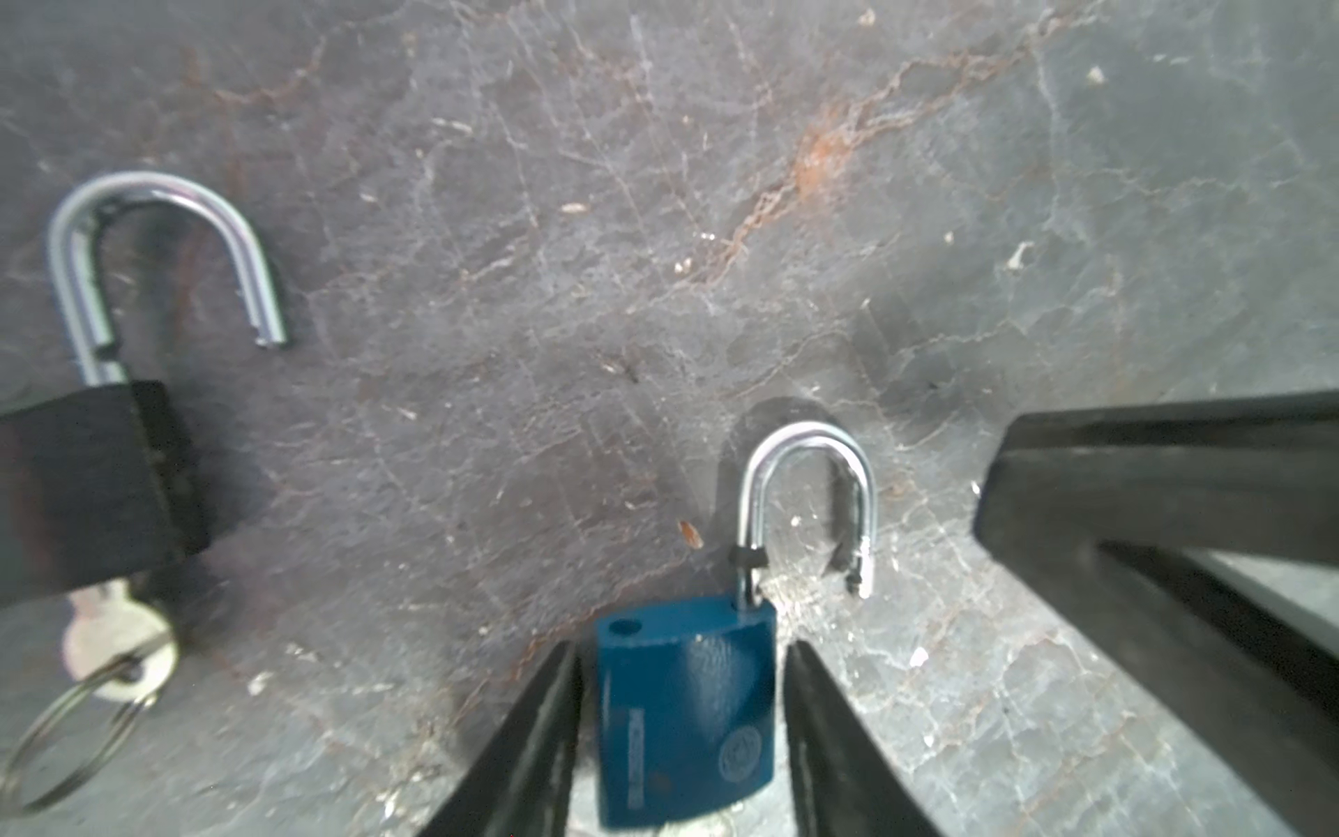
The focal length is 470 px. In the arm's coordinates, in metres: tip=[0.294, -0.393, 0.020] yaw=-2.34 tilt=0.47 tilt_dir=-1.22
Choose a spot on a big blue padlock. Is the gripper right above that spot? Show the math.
Big blue padlock: pixel (685, 658)
Spot straight below the gripper: (674, 674)
Gap right in the image: about 0.002 m
Gap up in the image: about 0.006 m
Image right, in the arm's axes = (cos(yaw), sin(yaw)) = (cos(-2.34), sin(-2.34)) = (-0.696, -0.718)
Image up, in the arm's axes = (-sin(yaw), cos(yaw)) = (0.718, -0.696)
Move = gap right * image right + gap up * image up = 0.002 * (-0.696, -0.718) + 0.006 * (0.718, -0.696) = (0.003, -0.006) m
New position = tip + move = (0.294, -0.393) + (0.003, -0.006) = (0.297, -0.399) m
Distance to move = sqrt(0.003^2 + (-0.006)^2) = 0.007 m
Lined up (within 0.02 m)? 0.007 < 0.02, so yes
